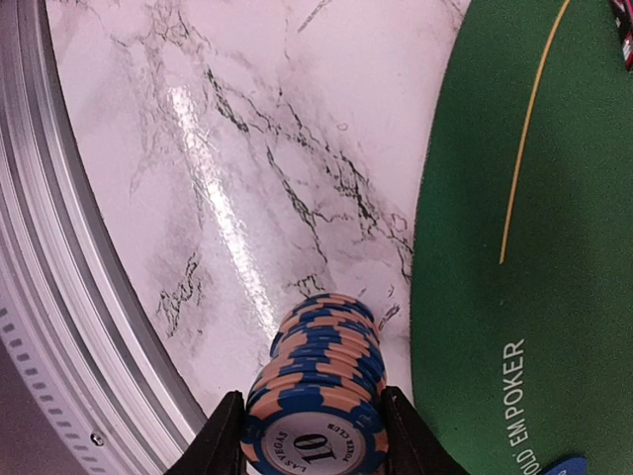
Measured from the camera, the green mat located at <554, 197> is 11.4 cm away.
Measured from the camera, pixel <327, 116> is 11.8 cm away.
Measured from the camera, the counter located at <197, 148> is 12.4 cm away.
